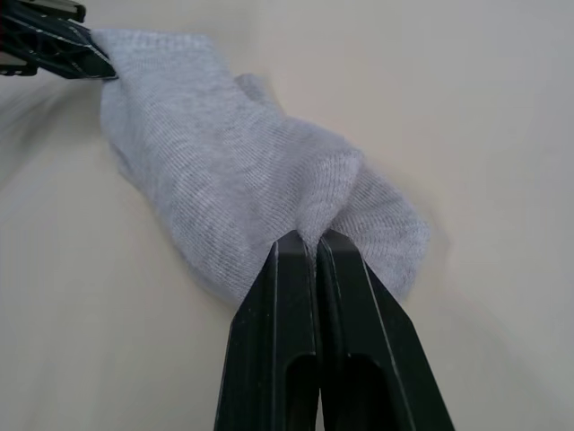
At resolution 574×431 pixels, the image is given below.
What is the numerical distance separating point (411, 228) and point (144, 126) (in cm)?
11.5

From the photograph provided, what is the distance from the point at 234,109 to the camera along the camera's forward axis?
0.16 meters

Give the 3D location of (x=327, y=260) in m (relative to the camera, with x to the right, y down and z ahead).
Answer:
(0.008, 0.010, 0.074)

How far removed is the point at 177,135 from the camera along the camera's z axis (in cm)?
14.1

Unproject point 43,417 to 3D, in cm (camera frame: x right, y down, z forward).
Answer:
(-9.0, 7.5, 12.8)

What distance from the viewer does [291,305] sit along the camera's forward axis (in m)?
0.06

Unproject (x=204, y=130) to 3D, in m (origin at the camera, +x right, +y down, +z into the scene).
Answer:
(-0.035, -0.034, 0.147)

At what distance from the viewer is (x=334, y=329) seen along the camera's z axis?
0.06m

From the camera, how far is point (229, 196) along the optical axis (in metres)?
0.12

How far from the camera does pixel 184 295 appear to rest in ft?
0.39

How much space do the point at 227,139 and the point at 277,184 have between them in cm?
3.7

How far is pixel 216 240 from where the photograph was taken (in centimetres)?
11.1

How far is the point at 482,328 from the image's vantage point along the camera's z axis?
3.81 inches

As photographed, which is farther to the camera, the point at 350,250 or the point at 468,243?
the point at 468,243

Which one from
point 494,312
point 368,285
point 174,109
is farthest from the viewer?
point 174,109

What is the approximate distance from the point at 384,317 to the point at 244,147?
0.314 ft

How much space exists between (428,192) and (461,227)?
1.6 cm

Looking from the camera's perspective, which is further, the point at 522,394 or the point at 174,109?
the point at 174,109

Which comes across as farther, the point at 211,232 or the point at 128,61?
the point at 128,61

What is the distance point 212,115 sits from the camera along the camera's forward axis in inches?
6.13

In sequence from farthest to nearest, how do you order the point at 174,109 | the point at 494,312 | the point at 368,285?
1. the point at 174,109
2. the point at 494,312
3. the point at 368,285

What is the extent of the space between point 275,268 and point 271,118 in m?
0.10

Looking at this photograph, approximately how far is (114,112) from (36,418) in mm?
139
